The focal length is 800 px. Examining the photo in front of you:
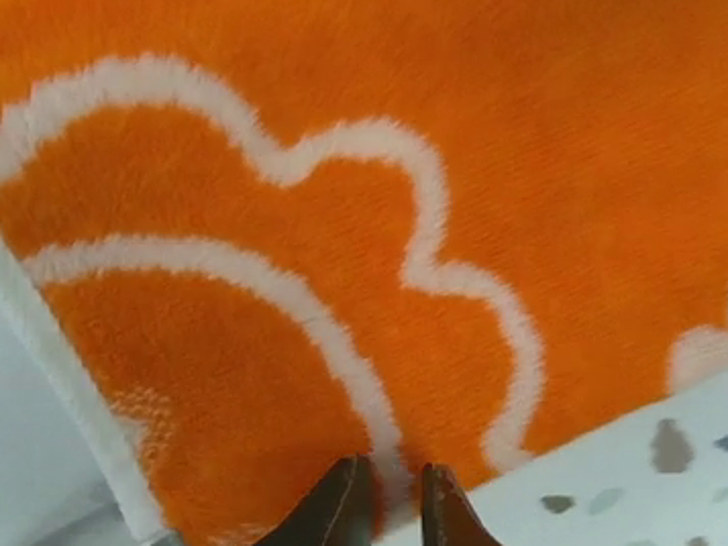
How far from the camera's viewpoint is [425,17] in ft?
0.441

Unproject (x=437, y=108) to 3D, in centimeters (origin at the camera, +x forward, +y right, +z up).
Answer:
(14.2, 1.3, 2.8)

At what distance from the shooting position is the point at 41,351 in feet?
0.439

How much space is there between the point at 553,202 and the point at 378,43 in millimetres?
46

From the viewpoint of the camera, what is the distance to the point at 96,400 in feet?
0.450

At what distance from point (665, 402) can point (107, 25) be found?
0.520 ft

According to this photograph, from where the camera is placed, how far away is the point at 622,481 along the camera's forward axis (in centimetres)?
20.9

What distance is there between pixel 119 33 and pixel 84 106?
0.039 ft

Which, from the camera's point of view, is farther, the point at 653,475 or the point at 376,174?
the point at 653,475

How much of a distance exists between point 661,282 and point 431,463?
0.061 m

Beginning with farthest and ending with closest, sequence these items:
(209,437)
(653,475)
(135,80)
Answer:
(653,475) > (209,437) > (135,80)

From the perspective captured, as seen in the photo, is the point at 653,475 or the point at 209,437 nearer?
the point at 209,437

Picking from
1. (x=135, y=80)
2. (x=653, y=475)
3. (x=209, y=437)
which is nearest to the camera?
(x=135, y=80)

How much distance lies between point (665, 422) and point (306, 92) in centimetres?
13.5

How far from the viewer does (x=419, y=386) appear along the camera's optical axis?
155 millimetres

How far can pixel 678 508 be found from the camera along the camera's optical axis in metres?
0.218

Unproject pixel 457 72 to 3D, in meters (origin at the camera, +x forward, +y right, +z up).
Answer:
(0.140, 0.016, 0.034)

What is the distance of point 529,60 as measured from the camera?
0.466 feet

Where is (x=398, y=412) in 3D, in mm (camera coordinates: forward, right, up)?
(155, 7, -28)

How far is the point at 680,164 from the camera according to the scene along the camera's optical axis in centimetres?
15.7

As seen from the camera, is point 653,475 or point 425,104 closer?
point 425,104

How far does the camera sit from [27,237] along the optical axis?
12.6 cm

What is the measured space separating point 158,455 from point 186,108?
6.0 cm
